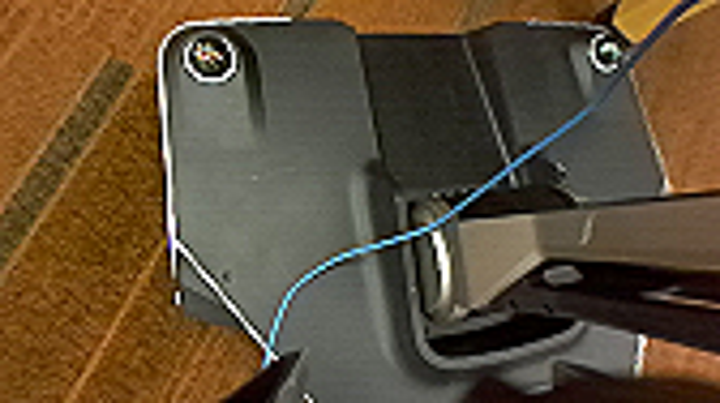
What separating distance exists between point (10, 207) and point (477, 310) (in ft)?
2.32

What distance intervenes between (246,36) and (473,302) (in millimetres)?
372

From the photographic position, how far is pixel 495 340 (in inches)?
16.74

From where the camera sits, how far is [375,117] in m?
0.50

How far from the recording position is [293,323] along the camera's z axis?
15.32 inches

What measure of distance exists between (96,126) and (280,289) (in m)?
0.49

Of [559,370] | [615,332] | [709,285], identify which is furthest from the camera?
[615,332]

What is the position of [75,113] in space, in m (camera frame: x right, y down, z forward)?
(-0.470, -0.146, 0.641)

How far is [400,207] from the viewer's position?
38.9cm

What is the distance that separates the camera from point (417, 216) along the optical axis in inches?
15.35

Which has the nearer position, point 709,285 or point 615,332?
point 709,285

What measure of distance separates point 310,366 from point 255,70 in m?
0.32

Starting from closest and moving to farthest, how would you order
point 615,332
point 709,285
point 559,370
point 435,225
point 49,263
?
point 559,370 < point 709,285 < point 435,225 < point 615,332 < point 49,263

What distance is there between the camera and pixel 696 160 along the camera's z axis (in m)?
0.98

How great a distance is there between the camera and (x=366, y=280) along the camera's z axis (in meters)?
0.41

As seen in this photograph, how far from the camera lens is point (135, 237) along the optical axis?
646 mm

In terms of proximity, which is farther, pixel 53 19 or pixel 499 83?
pixel 53 19

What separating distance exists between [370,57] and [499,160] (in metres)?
0.22

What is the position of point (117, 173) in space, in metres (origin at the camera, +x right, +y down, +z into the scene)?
(-0.403, -0.047, 0.648)

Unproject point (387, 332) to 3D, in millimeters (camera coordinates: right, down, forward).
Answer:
(29, 134, 398)

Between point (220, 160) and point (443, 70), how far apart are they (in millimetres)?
321

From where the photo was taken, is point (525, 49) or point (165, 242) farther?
point (165, 242)

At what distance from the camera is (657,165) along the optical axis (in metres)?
0.56
